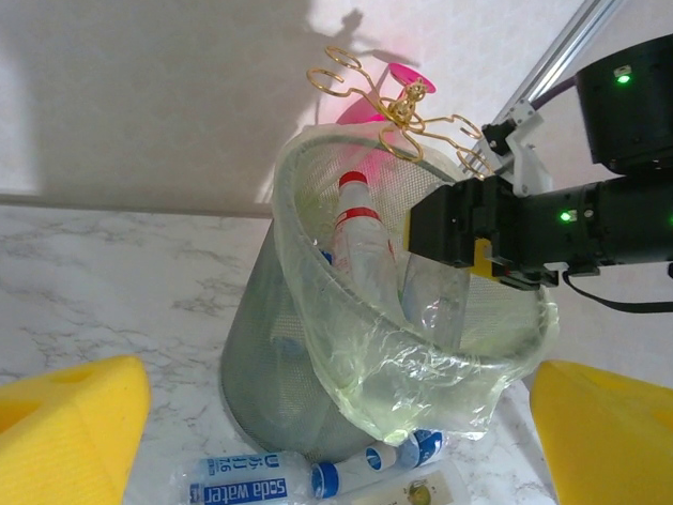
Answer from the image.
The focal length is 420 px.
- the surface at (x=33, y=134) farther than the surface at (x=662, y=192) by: 255 millimetres
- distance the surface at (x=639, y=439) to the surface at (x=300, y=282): 236 millimetres
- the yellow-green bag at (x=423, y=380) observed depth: 262 millimetres
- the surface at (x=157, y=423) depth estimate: 430 millimetres
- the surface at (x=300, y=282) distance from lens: 288 millimetres
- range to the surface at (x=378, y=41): 574 millimetres
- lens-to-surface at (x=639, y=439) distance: 62 millimetres
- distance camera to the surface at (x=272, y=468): 395 millimetres
